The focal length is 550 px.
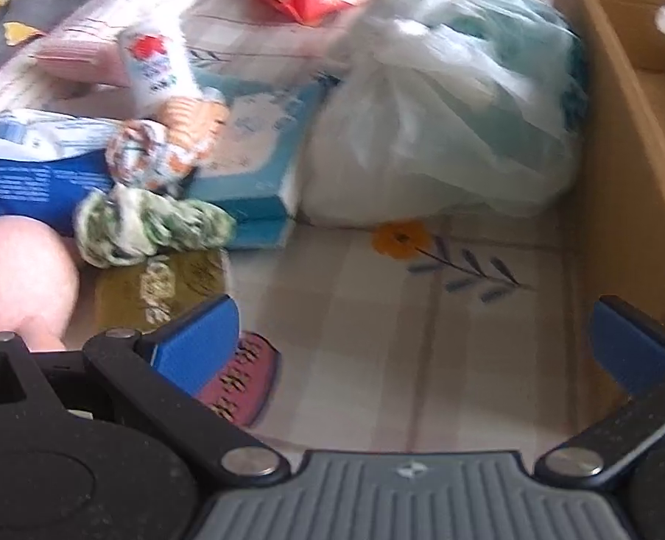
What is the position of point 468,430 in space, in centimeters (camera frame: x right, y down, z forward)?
(6.0, 7.5, 24.0)

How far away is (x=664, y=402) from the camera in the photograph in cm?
6.5

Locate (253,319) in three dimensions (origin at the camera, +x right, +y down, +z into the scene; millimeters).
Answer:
(-43, 27, 296)

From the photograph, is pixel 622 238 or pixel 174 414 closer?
pixel 174 414

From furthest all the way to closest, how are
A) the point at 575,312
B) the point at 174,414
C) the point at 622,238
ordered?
the point at 575,312 → the point at 622,238 → the point at 174,414

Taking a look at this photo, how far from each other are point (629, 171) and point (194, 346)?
18.4cm

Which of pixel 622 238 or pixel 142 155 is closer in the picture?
pixel 622 238

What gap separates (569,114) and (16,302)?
29.8 centimetres

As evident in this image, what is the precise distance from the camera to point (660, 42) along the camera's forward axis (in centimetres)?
40.8

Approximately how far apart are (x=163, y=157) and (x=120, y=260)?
0.209 feet

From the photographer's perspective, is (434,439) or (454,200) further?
(454,200)

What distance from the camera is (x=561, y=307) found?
0.912ft

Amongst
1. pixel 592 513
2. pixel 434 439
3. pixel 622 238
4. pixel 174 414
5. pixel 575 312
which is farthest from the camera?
pixel 575 312

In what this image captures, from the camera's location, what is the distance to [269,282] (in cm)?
31.3

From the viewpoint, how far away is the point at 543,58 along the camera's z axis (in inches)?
10.54

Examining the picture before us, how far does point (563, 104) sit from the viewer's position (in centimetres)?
26.1

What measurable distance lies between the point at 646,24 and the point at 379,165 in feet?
1.049

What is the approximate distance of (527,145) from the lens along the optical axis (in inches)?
10.64

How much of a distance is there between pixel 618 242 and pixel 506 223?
4.54 inches

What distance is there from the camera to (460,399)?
25.2cm

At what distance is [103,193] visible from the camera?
0.911 feet

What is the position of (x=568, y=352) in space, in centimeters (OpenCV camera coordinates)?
(11.7, 4.5, 26.0)

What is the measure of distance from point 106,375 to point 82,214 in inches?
8.63
